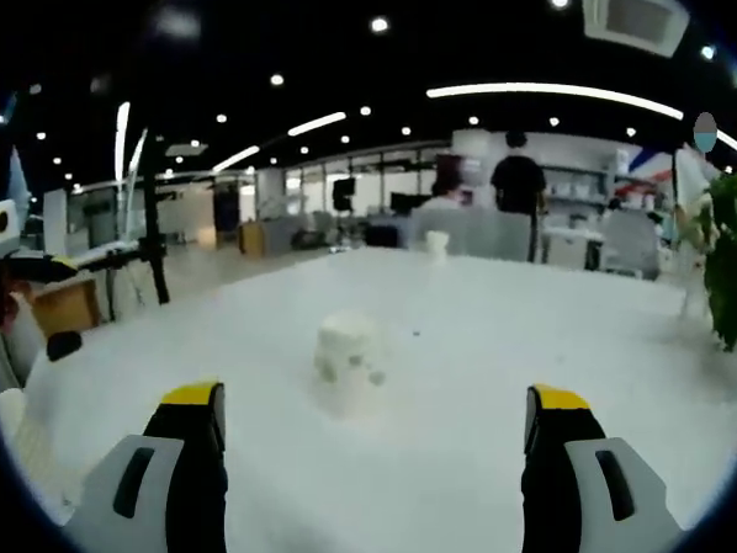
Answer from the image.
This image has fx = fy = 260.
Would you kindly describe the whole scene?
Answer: Two gripper fingers with yellow tips reach over a white tabletop, with a pale, cup-like object bearing dark spots in front of them. Another small white object stands near the far edge of the table. Behind it is an office-like room with a dark ceiling, bright lights, chairs and a person in dark clothing.
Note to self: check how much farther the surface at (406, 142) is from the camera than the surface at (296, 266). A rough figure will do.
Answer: 457 centimetres
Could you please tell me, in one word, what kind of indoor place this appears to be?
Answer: Office
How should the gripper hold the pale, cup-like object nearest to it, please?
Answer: Gently, by its sides, without squeezing hard
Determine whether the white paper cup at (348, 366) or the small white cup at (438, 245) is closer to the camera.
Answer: the white paper cup
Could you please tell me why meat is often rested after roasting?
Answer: To help it keep its juices
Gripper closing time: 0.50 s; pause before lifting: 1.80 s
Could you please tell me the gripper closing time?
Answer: 0.50 s
